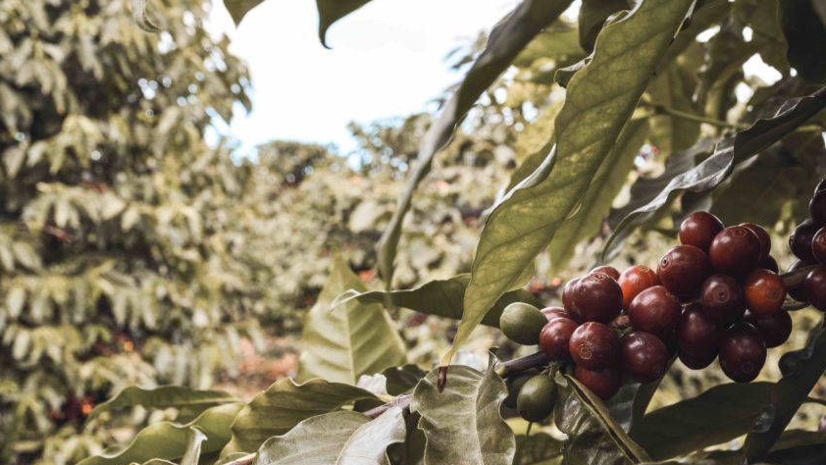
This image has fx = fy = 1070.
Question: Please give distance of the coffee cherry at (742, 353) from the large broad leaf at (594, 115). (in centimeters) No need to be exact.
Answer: about 8 centimeters

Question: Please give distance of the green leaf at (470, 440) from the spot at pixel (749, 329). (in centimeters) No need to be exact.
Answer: about 8 centimeters

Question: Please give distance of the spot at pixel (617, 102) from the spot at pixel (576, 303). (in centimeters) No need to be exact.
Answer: about 6 centimeters

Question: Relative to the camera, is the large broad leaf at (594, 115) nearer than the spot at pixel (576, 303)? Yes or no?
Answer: yes

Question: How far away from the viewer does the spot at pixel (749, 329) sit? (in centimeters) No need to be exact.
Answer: about 28 centimeters

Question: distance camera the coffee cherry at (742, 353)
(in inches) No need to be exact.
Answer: about 11 inches

